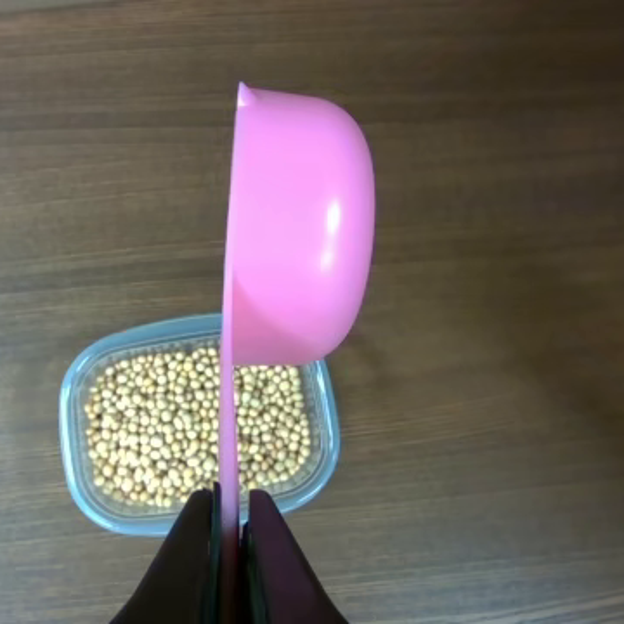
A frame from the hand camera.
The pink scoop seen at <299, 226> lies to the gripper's right.
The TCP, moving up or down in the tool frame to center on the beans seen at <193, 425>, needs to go 13.6cm down.
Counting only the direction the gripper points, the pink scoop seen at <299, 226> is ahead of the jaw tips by 3.4cm.
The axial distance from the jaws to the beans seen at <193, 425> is 21.4cm.
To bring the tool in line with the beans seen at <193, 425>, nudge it left.
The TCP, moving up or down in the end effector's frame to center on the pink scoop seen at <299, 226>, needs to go 4.1cm up.
